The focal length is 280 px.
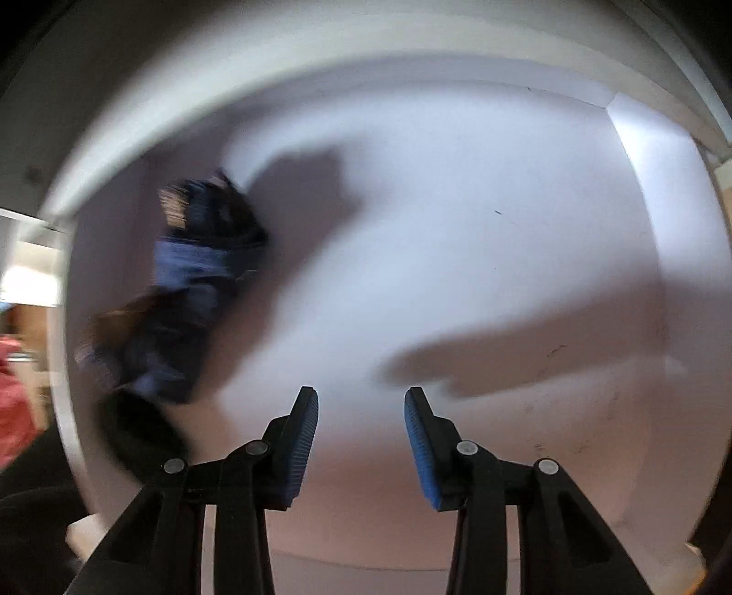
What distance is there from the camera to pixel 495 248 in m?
0.119

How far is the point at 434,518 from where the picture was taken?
0.391ft

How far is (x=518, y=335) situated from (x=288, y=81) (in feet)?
0.722

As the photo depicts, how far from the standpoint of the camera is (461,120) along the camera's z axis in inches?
4.85

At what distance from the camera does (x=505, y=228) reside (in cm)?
11.8

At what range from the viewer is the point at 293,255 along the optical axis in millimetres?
140

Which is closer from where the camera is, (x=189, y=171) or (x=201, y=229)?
(x=201, y=229)

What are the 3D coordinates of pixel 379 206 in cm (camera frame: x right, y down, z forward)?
(1.1, -5.5, 13.2)

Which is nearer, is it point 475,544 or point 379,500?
point 475,544

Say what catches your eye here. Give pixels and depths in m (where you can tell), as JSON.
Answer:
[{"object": "black cloth", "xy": [137, 430]}, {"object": "red garment", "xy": [14, 412]}, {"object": "white open drawer", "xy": [481, 220], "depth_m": 0.121}]

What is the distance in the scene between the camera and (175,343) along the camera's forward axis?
127mm

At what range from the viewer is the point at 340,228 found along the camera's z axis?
135mm

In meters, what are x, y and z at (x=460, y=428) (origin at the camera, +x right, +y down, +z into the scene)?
(0.048, 0.053, 0.120)

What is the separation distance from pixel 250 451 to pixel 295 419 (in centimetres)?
2.2

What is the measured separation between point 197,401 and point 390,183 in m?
0.170

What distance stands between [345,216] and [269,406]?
0.107 meters

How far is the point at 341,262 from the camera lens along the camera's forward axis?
135 millimetres

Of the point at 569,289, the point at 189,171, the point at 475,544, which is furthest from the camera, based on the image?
the point at 189,171
